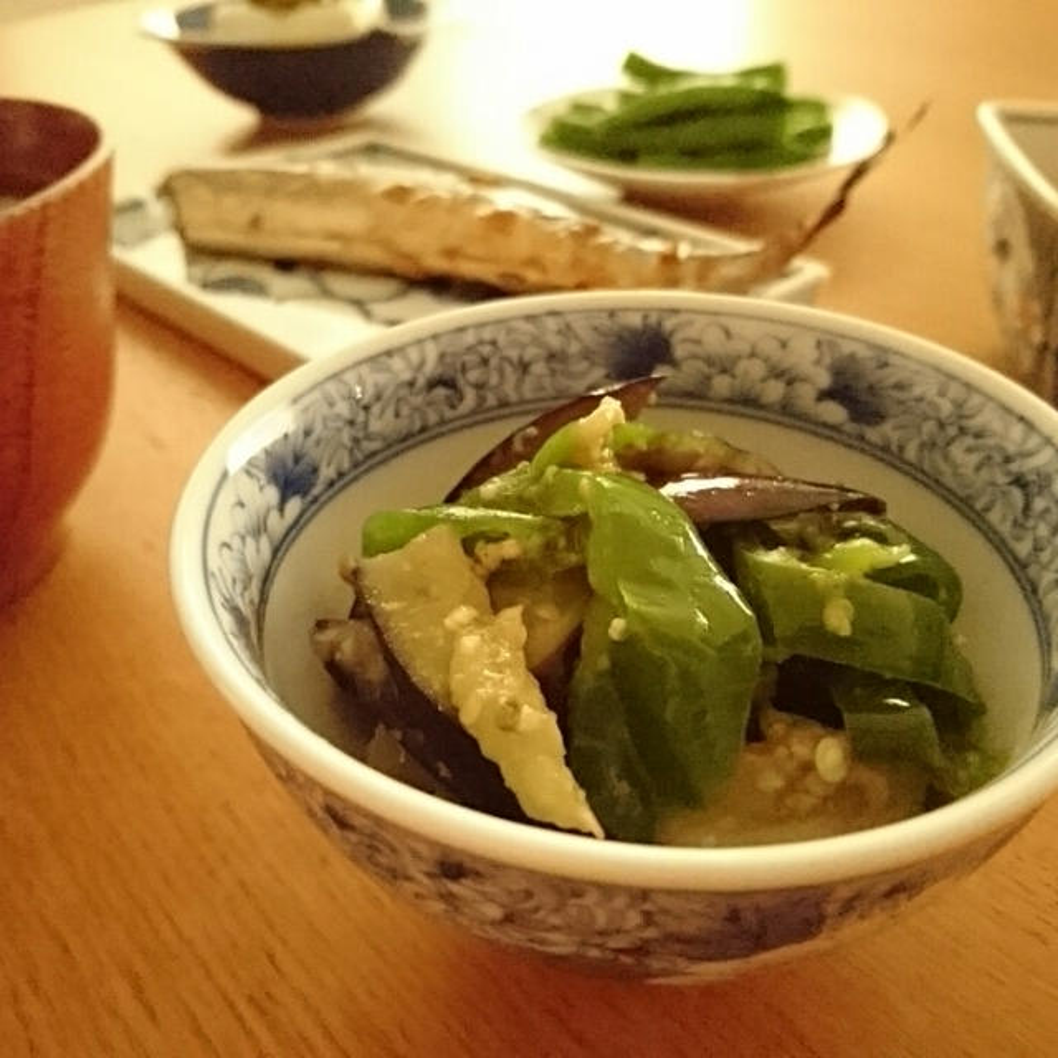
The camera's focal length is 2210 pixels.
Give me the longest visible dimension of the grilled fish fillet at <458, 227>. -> About 16.2 cm, I think.
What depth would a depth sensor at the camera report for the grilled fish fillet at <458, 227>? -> I'd say 54.8 cm.
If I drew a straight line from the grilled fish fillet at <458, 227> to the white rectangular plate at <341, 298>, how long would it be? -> Best guess: 3.5 cm.
